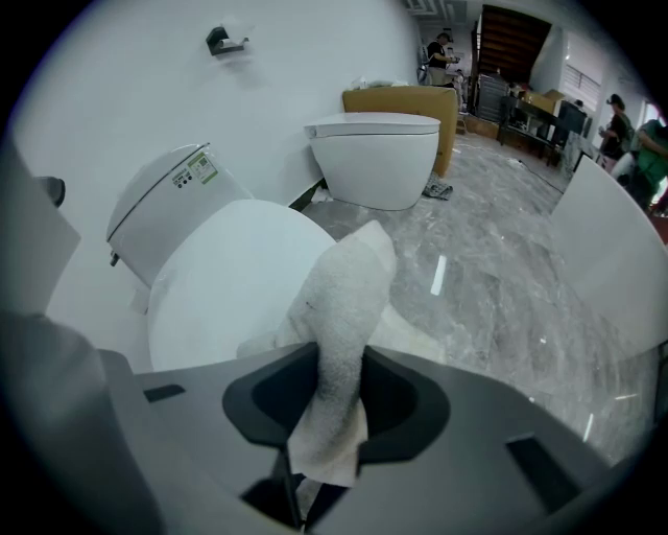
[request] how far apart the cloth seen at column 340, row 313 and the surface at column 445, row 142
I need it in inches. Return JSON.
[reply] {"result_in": 54.0}
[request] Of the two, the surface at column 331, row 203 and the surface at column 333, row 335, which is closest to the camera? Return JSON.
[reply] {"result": "surface at column 333, row 335"}
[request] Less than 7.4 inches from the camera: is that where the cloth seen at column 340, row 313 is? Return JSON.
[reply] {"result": true}
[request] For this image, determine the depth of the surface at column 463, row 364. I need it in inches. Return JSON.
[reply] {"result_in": 15.7}
